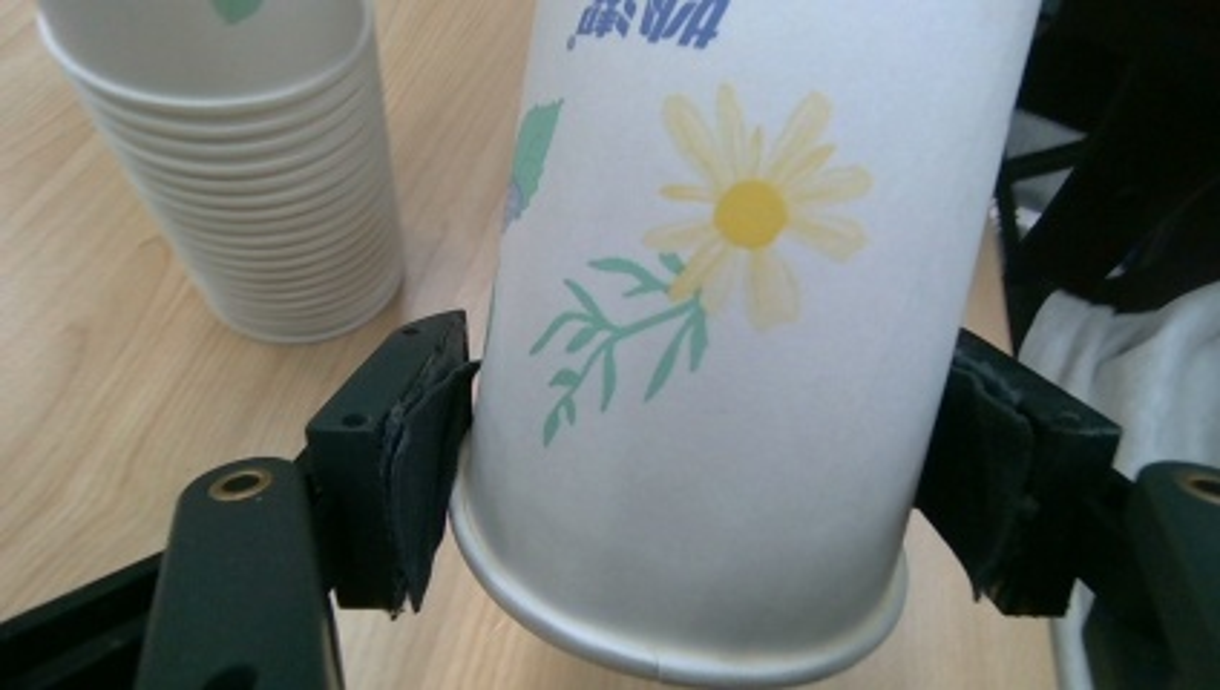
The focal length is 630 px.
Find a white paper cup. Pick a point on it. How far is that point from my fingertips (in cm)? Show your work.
Where the fingertips would meet: at (665, 356), depth ~ 11.2 cm
White paper cup: at (761, 145), depth ~ 6.2 cm
Forward = object depth - fingertip depth = 6.2 - 11.2 = -5.0 cm
Right of the fingertips ~ 0.5 cm
Down from the fingertips ~ -2.2 cm
Total distance = sqrt(forward**2 + right**2 + down**2) = sqrt((-5.0)**2 + 0.5**2 + (-2.2)**2) = 5.5 cm
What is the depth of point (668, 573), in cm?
7.2
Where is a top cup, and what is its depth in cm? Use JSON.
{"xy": [185, 56], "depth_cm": 13.1}
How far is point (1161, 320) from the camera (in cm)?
27.6
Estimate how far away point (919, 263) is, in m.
0.066
